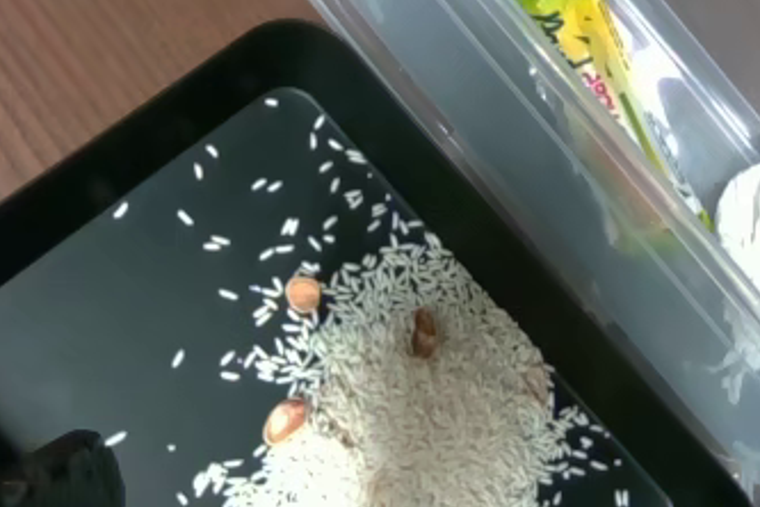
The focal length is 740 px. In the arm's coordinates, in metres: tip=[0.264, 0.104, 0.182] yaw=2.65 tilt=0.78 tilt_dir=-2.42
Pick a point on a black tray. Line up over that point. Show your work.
Black tray: at (67, 293)
Going straight down, the gripper lands at: (280, 432)
Error right in the image ≈ -0.079 m
Error up in the image ≈ 0.047 m
Image right, in the arm's axes = (cos(yaw), sin(yaw)) = (cos(2.65), sin(2.65)) = (-0.882, 0.472)
Image up, in the arm's axes = (-sin(yaw), cos(yaw)) = (-0.472, -0.882)
Move = error right × image right + error up × image up = -0.079 × (-0.882, 0.472) + 0.047 × (-0.472, -0.882) = (0.047, -0.079) m
Target = tip + move = (0.264, 0.104) + (0.047, -0.079) = (0.311, 0.025) m
Distance to move = √(0.047² + (-0.079)²) = 0.092 m
Lined up already (within 0.02 m)? 0.092 ≥ 0.02, so no
